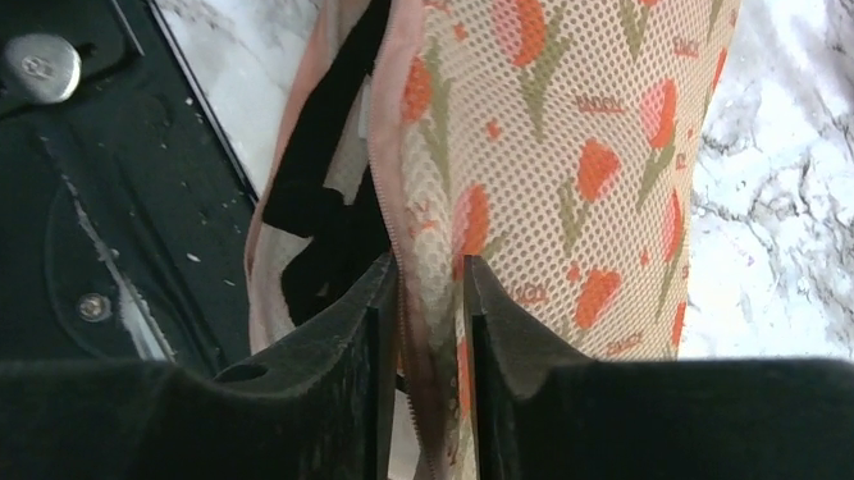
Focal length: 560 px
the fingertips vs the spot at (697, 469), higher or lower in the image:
higher
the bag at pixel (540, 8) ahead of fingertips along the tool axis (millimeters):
75
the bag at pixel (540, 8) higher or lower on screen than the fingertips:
higher
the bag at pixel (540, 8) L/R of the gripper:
right
